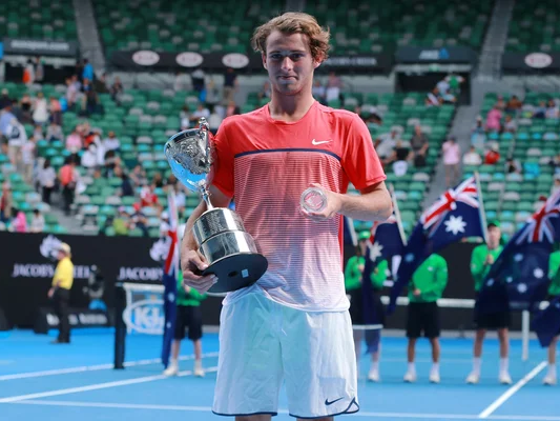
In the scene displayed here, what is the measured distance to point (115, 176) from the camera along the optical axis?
1057 inches

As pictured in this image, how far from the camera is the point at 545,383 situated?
13352mm

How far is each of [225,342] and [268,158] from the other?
734 mm

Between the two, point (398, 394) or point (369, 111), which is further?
point (369, 111)

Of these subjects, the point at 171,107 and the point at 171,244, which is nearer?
the point at 171,244

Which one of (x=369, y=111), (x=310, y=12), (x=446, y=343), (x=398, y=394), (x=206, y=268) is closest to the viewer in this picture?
(x=206, y=268)

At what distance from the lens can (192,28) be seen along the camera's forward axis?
36574 millimetres

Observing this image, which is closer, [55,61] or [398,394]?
[398,394]

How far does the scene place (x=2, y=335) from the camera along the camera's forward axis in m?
20.3

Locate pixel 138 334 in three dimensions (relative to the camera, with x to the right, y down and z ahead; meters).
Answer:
(-2.99, 2.60, 21.43)

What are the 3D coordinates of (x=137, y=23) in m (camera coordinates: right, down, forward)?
(-5.13, -6.70, 36.53)

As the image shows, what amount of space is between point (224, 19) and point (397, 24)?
628 cm

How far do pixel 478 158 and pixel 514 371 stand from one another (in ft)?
38.3

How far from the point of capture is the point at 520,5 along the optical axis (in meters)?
36.4

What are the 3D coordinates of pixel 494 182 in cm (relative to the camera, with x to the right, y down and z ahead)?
(537, -70, 2555)

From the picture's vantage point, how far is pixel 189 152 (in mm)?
3978

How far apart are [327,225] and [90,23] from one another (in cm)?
3433

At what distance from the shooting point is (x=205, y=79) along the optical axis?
110ft

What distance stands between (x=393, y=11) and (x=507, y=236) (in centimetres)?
1556

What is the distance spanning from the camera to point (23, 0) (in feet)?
120

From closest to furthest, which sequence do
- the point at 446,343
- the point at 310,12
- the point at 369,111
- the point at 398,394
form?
the point at 398,394
the point at 446,343
the point at 369,111
the point at 310,12

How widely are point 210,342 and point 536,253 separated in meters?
8.62

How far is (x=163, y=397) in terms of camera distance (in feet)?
37.2
